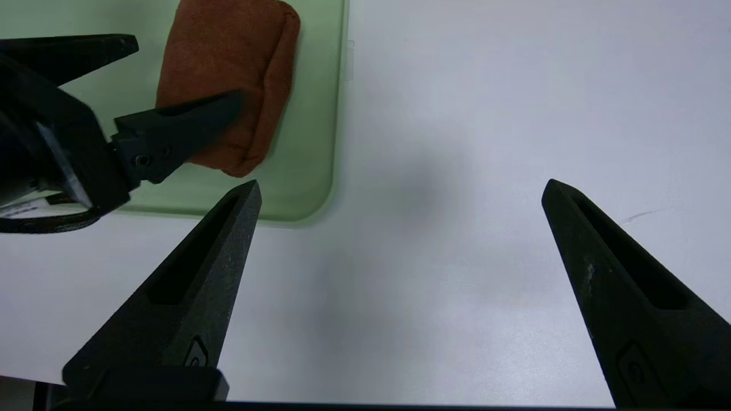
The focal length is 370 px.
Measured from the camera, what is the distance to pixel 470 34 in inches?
10.21

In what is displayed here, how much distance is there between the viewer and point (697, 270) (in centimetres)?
22.7

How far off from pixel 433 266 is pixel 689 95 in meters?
0.197

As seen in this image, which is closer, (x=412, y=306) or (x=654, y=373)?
(x=654, y=373)

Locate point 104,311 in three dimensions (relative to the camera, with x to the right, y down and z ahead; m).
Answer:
(-0.210, 0.083, 0.292)

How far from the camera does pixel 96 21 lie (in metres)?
0.308

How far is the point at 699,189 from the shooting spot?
0.230 meters

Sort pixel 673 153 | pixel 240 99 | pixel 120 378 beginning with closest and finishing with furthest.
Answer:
1. pixel 120 378
2. pixel 240 99
3. pixel 673 153

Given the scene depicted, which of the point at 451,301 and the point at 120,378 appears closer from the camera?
the point at 120,378

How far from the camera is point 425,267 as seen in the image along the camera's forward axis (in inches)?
9.99

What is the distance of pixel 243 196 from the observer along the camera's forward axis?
0.107 meters

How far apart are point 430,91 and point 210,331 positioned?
22.5cm

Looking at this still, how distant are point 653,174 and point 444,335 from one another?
0.170 m

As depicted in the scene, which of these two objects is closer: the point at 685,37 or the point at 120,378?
the point at 120,378

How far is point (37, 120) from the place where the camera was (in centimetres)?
14.6

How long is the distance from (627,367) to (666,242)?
205mm

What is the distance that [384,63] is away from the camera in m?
0.268

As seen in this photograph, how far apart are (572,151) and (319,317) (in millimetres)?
206

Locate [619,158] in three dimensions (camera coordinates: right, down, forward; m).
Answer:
(0.163, -0.032, 0.238)

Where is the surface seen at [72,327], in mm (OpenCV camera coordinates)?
(-239, 97, 296)

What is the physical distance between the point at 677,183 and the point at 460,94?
148 mm

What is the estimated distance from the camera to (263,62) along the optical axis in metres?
0.242

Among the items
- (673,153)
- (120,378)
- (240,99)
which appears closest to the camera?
(120,378)
